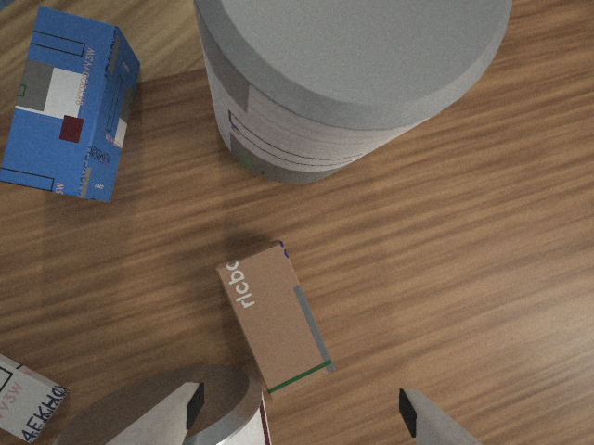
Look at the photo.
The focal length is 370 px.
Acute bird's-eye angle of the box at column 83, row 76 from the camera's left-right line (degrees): 79
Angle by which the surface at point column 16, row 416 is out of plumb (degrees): 90
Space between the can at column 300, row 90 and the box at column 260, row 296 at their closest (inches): 1.1
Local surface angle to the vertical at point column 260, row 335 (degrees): 90
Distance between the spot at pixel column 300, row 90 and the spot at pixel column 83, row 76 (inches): 4.2
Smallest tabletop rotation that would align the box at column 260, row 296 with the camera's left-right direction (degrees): 67
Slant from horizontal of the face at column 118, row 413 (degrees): 90
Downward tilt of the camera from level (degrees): 81
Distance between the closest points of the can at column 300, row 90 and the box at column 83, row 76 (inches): 1.4
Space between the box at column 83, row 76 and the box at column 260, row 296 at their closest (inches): 2.2
